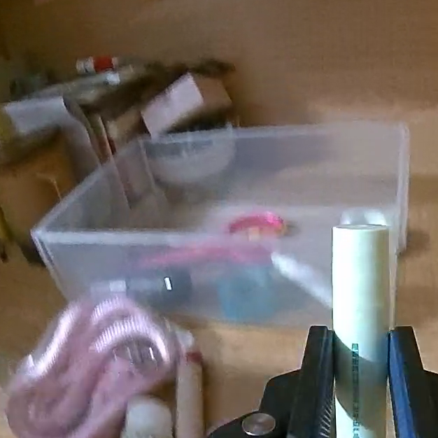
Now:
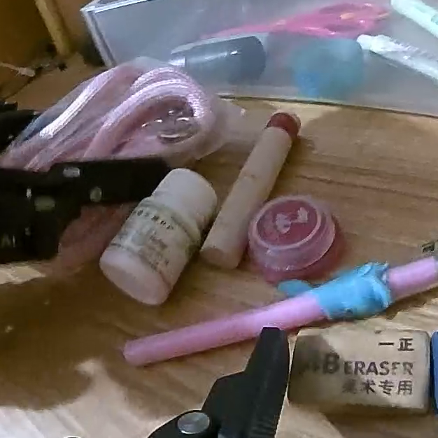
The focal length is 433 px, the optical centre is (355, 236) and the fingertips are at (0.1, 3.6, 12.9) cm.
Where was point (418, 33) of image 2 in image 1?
[317, 252]
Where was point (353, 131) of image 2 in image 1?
[272, 351]
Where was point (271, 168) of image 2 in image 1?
[195, 393]
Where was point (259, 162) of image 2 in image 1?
[187, 390]
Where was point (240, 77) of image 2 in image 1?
[173, 301]
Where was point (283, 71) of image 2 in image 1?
[208, 295]
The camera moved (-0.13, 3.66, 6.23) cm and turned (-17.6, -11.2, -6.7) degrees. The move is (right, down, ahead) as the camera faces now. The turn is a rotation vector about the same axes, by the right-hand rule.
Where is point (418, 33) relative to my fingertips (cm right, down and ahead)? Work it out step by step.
In image 1: (317, 252)
Lens distortion: too large to triangulate
Depth by eye ≈ 16.8 cm
Right of the camera ≈ 2.6 cm
Down from the camera ≈ -8.6 cm
From the fingertips = (right, down, depth) − fingertips = (2.6, -8.6, 16.8) − (0.1, 3.6, 12.9) = (2.5, -12.2, 3.9) cm
Would closing now pinch that exact spot? no
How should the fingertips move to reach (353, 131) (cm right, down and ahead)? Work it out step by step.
In image 1: (272, 351)
Lens distortion: too large to triangulate
Depth by eye ≈ 20.4 cm
Right of the camera = (x − centre x) × depth / focal length = (353 − 355) × 20.4 / 433 = -0.1 cm
Down from the camera = (y − centre y) × depth / focal length = (131 − 236) × 20.4 / 433 = -4.9 cm
From the fingertips = (right, down, depth) − fingertips = (-0.1, -4.9, 20.4) − (0.1, 3.6, 12.9) = (-0.2, -8.5, 7.5) cm
Would closing now pinch that exact spot? no
